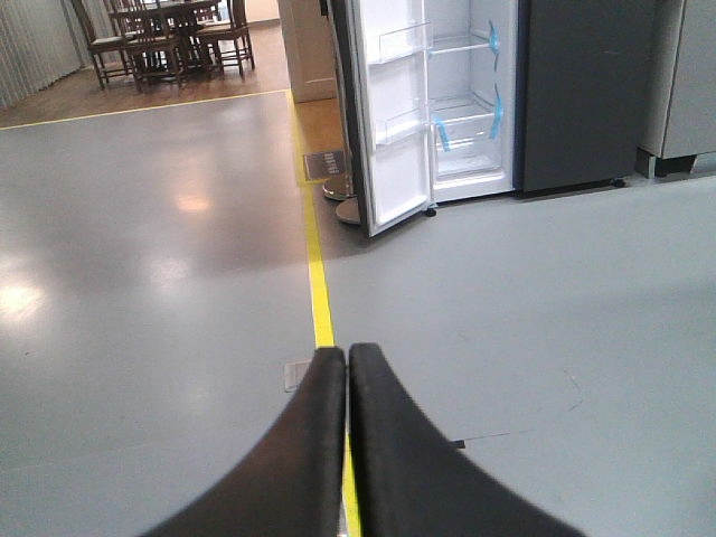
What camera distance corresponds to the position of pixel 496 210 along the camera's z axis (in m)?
2.253

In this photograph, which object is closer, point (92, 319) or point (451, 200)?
point (92, 319)

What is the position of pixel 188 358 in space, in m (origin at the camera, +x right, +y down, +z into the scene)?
(-0.462, 0.336, 1.646)

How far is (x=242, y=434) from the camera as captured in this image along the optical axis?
1.347 metres

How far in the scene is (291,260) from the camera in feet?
6.901

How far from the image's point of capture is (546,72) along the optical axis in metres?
2.076

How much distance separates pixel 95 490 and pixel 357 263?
1.090 m

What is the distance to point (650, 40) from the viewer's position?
2.071 metres

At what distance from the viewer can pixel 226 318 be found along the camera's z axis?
180.8 centimetres

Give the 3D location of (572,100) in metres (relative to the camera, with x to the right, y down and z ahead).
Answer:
(0.876, -0.559, 2.137)

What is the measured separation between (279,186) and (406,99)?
3.417 ft

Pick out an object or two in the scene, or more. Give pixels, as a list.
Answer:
- table [185,10]

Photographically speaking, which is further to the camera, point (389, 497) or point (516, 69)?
point (516, 69)

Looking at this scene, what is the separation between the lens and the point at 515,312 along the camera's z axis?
163.3cm

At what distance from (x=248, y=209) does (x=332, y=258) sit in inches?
28.14

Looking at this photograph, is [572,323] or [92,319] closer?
[572,323]

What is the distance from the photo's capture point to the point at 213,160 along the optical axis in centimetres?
338.4

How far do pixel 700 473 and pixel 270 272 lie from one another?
55.41 inches
